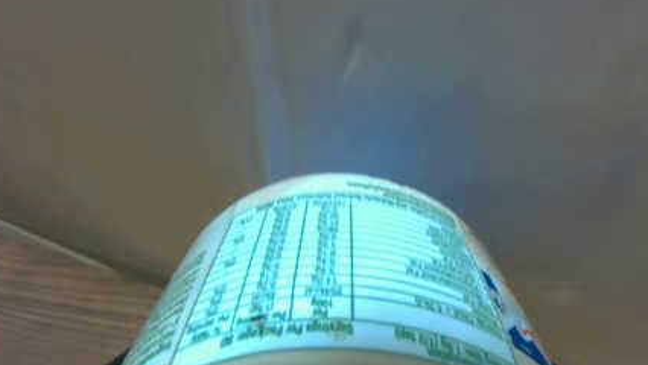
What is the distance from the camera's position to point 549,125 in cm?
16.2

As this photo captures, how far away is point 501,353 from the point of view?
66 millimetres

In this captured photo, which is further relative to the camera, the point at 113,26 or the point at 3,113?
the point at 3,113

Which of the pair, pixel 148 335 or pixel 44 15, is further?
pixel 44 15

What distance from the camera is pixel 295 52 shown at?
18.1 centimetres

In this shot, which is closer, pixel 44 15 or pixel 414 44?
pixel 414 44

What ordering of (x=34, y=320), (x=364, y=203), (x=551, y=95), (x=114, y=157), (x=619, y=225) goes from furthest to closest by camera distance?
(x=34, y=320), (x=114, y=157), (x=619, y=225), (x=551, y=95), (x=364, y=203)

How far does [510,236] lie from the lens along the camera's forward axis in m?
0.208

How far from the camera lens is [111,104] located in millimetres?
250

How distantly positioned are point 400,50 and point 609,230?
0.107 meters

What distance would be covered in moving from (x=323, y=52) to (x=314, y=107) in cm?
2.7

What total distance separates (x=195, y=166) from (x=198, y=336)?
0.202 metres

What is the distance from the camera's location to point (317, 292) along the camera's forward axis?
0.069m

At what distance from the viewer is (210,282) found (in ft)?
0.258

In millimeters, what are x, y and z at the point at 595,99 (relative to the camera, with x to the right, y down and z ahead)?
(84, -26, 150)

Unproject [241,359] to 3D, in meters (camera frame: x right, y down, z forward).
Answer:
(-0.010, 0.022, 0.061)

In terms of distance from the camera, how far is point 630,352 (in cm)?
23.5

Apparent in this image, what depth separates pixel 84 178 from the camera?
322mm

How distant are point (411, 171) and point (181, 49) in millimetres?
106

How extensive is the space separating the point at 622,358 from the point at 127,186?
11.51 inches

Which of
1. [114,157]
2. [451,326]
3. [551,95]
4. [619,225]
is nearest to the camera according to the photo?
[451,326]

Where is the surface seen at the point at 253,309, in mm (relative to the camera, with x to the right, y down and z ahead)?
(-10, 18, 68)

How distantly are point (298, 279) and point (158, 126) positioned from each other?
0.197m
